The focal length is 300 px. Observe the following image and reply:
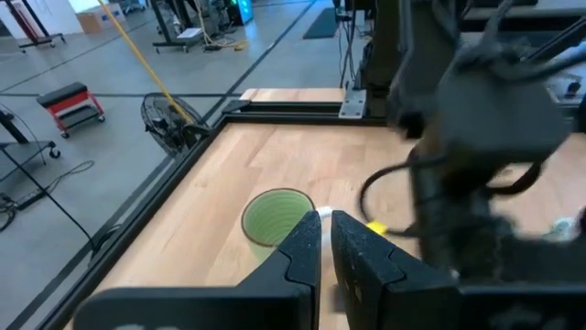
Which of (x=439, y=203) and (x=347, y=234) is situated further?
(x=439, y=203)

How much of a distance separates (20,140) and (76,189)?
1018 mm

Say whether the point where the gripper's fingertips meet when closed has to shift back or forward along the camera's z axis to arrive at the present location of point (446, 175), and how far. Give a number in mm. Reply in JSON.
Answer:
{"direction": "forward", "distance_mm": 91}

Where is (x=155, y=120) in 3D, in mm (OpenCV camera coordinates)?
(-831, -283, 1749)

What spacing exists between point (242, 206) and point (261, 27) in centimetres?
517.2

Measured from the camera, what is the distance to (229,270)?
1.380 ft

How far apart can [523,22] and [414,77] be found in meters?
0.936

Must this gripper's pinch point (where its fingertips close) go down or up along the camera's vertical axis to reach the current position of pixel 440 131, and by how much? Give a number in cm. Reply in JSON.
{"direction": "up", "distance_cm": 4.1}

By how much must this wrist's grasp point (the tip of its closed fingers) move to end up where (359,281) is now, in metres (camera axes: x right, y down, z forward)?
(0.006, 0.009, -0.035)

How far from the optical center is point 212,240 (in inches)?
18.42

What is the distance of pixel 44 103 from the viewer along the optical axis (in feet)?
8.769

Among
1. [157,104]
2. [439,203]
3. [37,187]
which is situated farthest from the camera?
[37,187]

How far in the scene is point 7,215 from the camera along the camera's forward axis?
2.069 m

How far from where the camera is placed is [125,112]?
3157 mm

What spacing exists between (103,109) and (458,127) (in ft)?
12.749

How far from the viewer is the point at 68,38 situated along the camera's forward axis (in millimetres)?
5876

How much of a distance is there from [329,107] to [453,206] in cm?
52.3

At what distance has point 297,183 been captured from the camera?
0.540 m

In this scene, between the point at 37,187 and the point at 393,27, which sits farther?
the point at 37,187

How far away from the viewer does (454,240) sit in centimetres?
19.9

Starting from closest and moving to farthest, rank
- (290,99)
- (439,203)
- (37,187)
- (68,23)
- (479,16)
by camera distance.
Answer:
(439,203)
(290,99)
(479,16)
(37,187)
(68,23)

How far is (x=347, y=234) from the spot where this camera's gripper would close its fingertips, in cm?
2.5

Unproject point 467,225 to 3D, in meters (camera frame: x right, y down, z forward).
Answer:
(0.116, 0.039, 0.198)

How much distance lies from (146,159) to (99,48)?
430.4 cm

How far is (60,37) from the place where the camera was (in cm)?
580.4

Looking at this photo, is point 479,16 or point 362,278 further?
point 479,16

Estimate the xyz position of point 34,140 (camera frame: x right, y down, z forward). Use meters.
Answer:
(-2.518, -0.266, 2.826)
